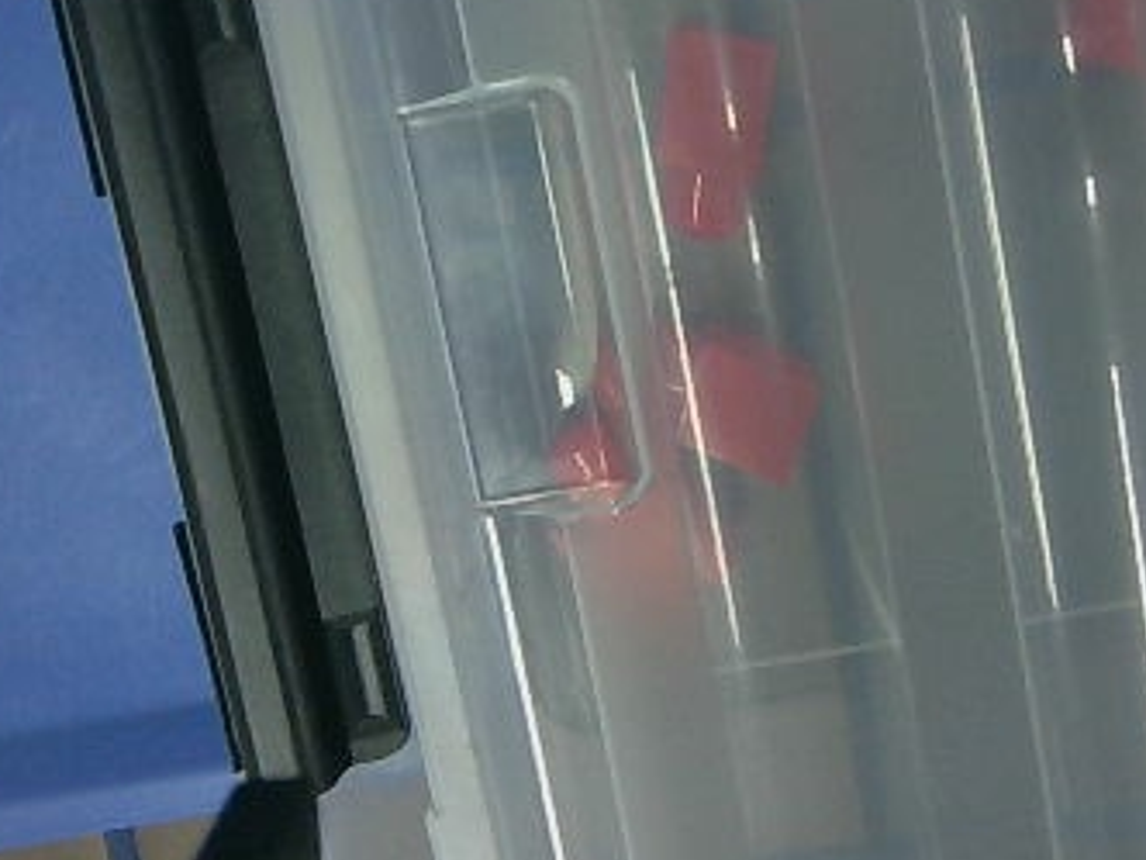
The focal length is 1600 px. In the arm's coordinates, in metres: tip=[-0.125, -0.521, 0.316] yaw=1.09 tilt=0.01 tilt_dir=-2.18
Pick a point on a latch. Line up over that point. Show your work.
Latch: pixel (222, 364)
Going straight down, the gripper lands at: (738, 306)
Offset right in the picture: about -0.101 m
Offset up in the picture: about 0.018 m (measured in the arm's xy plane; from this camera angle, the point appears below the landing spot)
Picture right, in the arm's axes = (cos(yaw), sin(yaw)) = (cos(1.09), sin(1.09)) = (0.462, 0.887)
Picture up, in the arm's axes = (-sin(yaw), cos(yaw)) = (-0.887, 0.462)
Move = offset right * picture right + offset up * picture up = -0.101 * (0.462, 0.887) + 0.018 * (-0.887, 0.462) = (-0.063, -0.081) m
Target = tip + move = (-0.125, -0.521) + (-0.063, -0.081) = (-0.188, -0.602) m
Distance to move = sqrt((-0.063)^2 + (-0.081)^2) = 0.103 m
Lined up before moving (within 0.02 m)? 0.103 >= 0.02, so no
